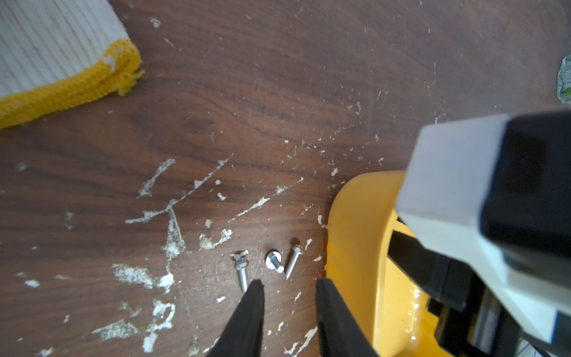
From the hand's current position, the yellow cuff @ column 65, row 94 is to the left.
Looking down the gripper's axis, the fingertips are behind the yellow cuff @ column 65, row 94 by 31 mm.
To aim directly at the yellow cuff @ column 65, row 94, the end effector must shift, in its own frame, up.
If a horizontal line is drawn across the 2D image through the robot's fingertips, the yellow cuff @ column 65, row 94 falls above it.
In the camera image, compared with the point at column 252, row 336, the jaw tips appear higher.
